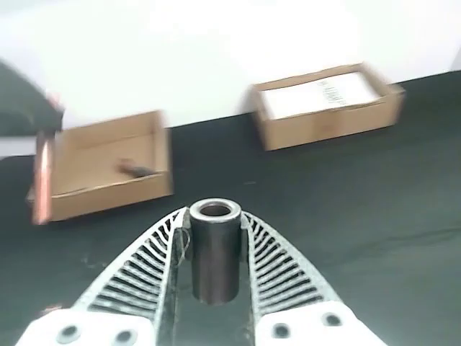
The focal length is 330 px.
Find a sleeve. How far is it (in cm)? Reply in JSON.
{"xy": [215, 255], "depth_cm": 12.5}
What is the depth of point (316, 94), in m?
0.52
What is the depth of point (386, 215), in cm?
37.0
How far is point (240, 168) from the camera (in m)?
0.48
